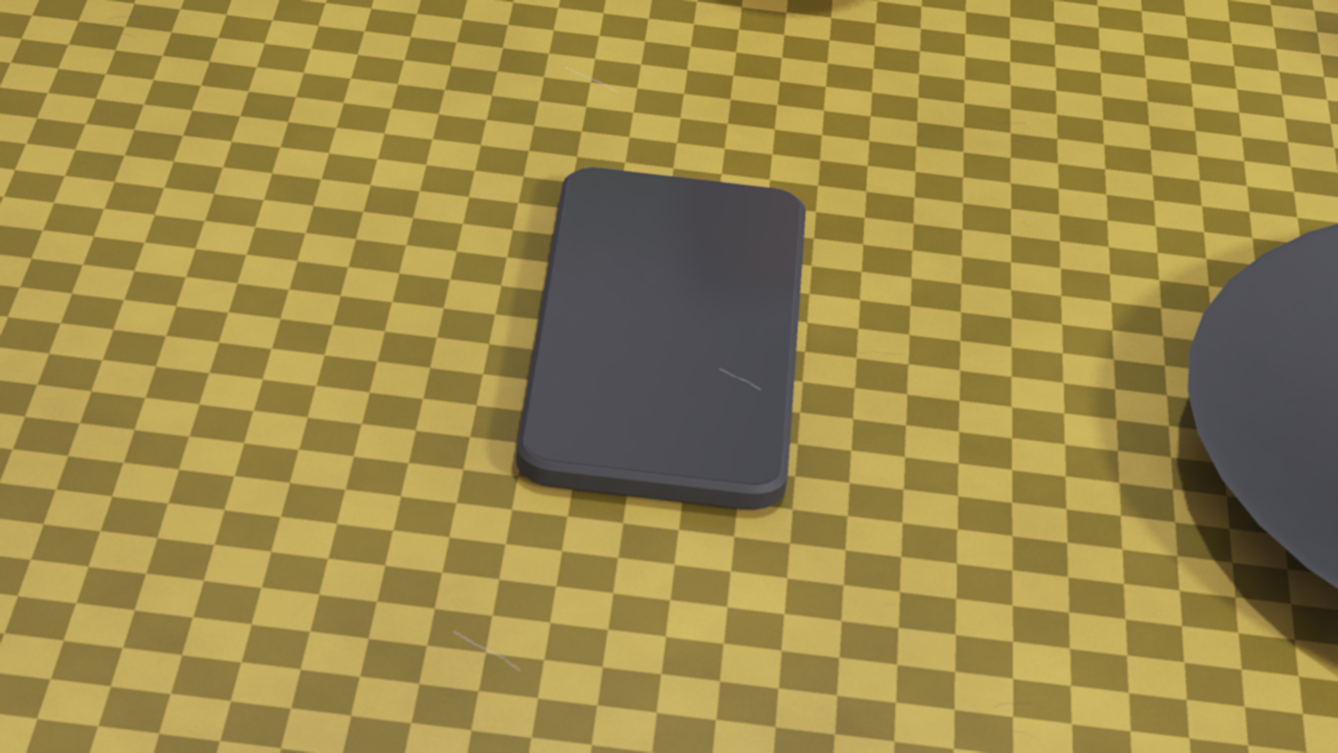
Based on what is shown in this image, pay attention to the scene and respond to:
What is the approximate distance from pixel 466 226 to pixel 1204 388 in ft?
0.709

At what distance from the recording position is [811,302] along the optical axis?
39.46 inches

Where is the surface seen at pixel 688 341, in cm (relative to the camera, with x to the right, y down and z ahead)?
(0.5, -0.9, 96.7)

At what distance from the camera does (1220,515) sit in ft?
3.081

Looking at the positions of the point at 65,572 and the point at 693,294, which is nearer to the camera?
the point at 65,572

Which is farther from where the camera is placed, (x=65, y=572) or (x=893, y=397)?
(x=893, y=397)

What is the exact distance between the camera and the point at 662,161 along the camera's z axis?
1055 millimetres

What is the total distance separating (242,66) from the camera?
42.39 inches

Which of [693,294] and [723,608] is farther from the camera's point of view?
[693,294]

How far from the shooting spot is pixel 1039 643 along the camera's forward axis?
0.889 m

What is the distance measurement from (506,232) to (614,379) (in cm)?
8.6

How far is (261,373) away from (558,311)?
0.083m

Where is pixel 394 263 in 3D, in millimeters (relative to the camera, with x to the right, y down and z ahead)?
(-77, -32, 999)

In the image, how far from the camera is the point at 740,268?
0.998 meters

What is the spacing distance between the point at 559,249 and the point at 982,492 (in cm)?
14.4

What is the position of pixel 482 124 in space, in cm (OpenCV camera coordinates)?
(-5.6, -7.5, 106.2)

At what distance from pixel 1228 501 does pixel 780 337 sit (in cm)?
12.9

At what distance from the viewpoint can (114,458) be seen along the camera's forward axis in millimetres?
915

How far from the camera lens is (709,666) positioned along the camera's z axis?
0.870 metres

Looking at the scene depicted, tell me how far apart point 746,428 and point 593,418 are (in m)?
0.041

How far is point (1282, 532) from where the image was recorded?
0.902 metres
